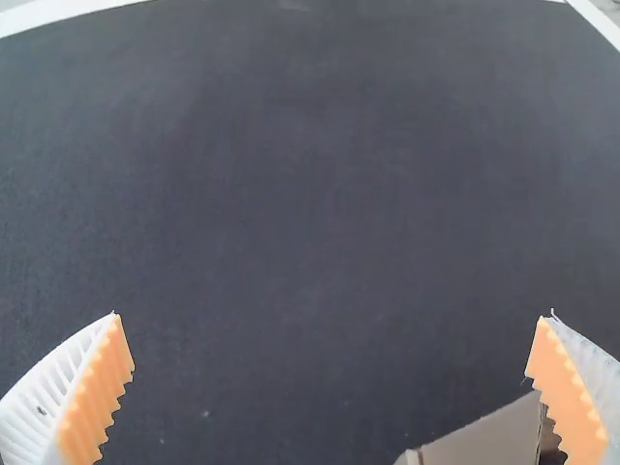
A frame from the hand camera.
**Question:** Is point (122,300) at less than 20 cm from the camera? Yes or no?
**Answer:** No.

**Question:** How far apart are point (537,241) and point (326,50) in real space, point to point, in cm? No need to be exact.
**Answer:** I'd say 34 cm.

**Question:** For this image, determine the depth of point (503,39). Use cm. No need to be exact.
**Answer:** About 69 cm from the camera.

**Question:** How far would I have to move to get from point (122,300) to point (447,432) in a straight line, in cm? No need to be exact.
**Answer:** I'd say 25 cm.

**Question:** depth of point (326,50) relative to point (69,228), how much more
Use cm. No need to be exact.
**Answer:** 20 cm behind.

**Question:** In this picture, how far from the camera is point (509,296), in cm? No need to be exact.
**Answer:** That's 41 cm.

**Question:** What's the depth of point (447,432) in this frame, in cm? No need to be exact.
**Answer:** Approximately 33 cm.

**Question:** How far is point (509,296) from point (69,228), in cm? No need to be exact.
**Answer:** 37 cm

